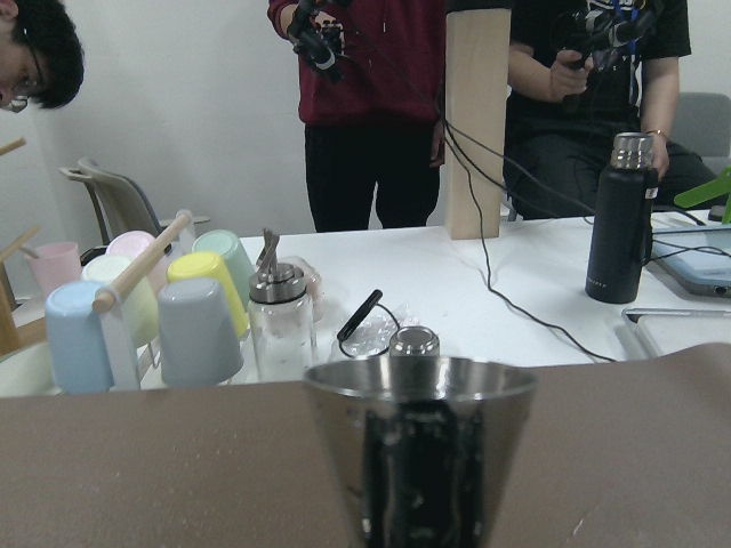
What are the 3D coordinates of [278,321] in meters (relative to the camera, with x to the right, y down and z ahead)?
(-0.078, 0.039, 0.470)

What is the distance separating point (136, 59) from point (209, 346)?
1.914 meters

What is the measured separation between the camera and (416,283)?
842mm

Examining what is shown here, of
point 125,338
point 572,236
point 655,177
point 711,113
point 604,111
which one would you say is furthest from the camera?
point 711,113

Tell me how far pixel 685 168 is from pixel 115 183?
1.293 m

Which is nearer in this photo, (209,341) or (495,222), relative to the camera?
(209,341)

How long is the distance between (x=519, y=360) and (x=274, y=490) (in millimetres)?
390

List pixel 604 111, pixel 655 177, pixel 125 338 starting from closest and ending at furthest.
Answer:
pixel 125 338 < pixel 655 177 < pixel 604 111

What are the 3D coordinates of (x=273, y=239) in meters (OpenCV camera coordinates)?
(-0.080, -0.033, 0.458)

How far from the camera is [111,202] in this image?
3.996ft

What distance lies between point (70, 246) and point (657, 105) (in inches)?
52.39

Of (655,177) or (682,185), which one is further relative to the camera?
(682,185)

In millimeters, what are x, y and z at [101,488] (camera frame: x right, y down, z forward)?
(-167, 133, 334)

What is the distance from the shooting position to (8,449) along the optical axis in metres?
0.370

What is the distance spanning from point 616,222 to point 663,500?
1.565ft

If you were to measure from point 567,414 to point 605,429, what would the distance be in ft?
0.087

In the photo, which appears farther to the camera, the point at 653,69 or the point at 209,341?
the point at 653,69

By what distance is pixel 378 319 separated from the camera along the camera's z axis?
71.7 cm

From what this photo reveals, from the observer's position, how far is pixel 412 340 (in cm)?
58.0

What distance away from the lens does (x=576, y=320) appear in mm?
714

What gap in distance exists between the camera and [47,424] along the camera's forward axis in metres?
0.394

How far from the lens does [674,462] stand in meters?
0.329

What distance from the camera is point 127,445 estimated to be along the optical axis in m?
0.368
